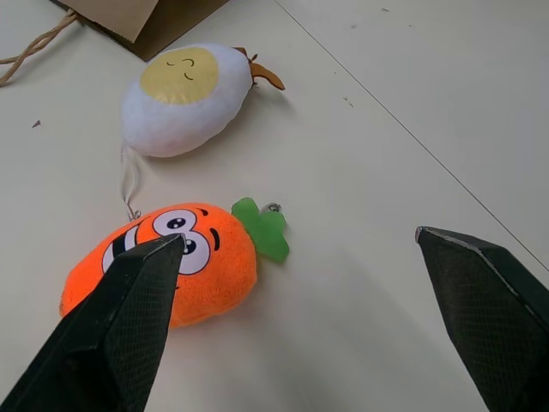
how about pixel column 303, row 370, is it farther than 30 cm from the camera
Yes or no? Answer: No
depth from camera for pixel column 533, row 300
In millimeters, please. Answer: About 61 mm
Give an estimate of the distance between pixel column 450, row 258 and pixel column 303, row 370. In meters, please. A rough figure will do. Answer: About 0.13 m
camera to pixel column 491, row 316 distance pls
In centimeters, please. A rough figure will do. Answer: About 7 cm
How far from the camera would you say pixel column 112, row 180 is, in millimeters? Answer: About 224 mm
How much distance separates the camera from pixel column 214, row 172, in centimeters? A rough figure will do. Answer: About 24 cm
